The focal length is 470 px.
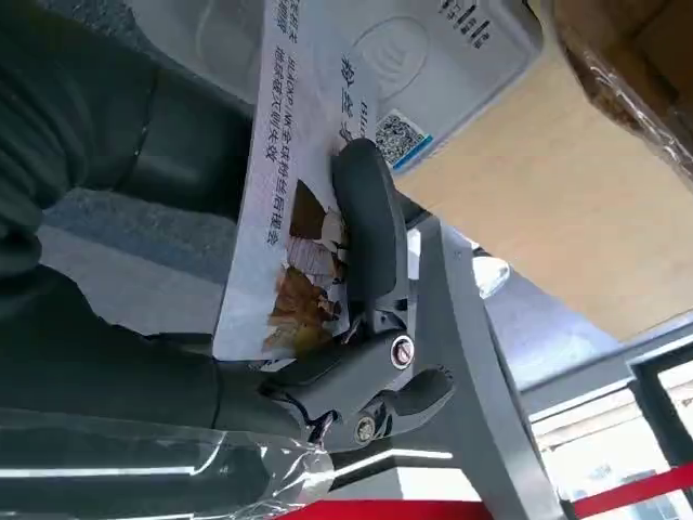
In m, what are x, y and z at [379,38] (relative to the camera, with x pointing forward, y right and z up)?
(0.157, 0.011, 0.075)

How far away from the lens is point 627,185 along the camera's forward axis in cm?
28.9

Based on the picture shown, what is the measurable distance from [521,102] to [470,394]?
1111 millimetres

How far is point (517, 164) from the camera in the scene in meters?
0.26

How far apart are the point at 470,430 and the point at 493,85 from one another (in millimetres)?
1149

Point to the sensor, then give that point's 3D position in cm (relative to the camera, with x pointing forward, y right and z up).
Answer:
(428, 48), at (16.3, 2.9, 7.4)

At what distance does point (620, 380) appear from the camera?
121.51 inches

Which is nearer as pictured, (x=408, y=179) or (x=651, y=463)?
(x=408, y=179)

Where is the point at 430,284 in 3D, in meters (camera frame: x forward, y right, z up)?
(1.441, 0.261, -0.075)

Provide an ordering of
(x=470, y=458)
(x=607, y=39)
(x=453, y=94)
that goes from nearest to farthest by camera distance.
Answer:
(x=607, y=39), (x=453, y=94), (x=470, y=458)

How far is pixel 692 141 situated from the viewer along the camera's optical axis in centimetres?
10.9

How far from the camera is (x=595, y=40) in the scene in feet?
0.33

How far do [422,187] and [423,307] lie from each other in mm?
1197

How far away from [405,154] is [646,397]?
3766 millimetres

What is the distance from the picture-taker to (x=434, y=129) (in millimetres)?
194

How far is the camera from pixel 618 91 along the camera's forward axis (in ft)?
0.33

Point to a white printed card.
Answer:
[291, 184]

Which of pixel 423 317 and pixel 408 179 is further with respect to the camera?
pixel 423 317

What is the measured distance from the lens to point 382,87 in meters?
0.17
